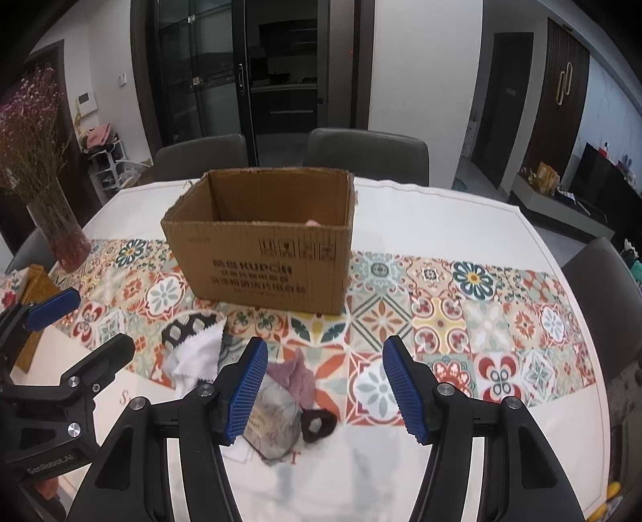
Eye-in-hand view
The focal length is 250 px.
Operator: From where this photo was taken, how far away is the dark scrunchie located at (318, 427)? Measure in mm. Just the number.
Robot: 225
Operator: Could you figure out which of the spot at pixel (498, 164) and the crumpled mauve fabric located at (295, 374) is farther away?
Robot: spot at pixel (498, 164)
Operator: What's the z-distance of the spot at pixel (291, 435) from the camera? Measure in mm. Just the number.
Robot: 214
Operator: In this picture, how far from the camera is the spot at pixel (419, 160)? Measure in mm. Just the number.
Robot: 631
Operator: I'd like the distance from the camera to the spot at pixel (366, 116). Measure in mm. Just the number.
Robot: 1156
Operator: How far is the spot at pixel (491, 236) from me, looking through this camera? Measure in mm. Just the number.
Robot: 484
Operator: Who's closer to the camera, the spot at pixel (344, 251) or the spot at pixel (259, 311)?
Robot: spot at pixel (344, 251)
